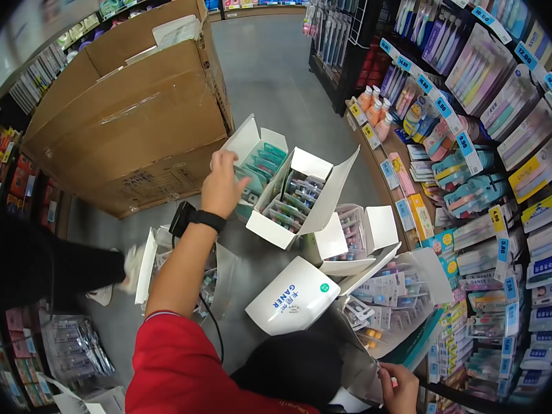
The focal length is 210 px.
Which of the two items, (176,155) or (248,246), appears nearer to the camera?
(176,155)

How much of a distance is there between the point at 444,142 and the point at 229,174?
0.604 meters

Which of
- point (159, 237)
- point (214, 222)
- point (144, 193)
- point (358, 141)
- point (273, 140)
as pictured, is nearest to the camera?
point (214, 222)

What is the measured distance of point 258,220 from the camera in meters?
0.449

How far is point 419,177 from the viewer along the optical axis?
2.055ft

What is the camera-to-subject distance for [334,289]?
406 mm

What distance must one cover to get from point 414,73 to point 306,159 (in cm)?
42.4

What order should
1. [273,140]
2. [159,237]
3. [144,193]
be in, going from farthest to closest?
[144,193], [273,140], [159,237]

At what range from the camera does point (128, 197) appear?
0.659 m

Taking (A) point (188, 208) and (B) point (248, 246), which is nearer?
(A) point (188, 208)

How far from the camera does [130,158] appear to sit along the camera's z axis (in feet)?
1.471

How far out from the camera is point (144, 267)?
1.408 feet

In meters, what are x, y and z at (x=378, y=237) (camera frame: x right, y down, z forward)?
(0.237, 0.069, 0.446)

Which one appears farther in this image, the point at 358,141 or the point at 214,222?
the point at 358,141

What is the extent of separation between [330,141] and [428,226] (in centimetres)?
51.4

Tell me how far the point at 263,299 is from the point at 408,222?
0.496 metres

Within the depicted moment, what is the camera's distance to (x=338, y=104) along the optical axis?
34.03 inches

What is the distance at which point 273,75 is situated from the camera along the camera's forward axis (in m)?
1.038

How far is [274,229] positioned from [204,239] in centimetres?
15.6

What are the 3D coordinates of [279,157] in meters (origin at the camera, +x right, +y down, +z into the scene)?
(0.009, -0.135, 0.568)

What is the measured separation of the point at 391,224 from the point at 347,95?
24.29 inches

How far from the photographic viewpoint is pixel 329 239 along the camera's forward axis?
1.425 ft

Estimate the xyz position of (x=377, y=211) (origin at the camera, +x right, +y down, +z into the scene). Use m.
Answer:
(0.240, 0.010, 0.460)
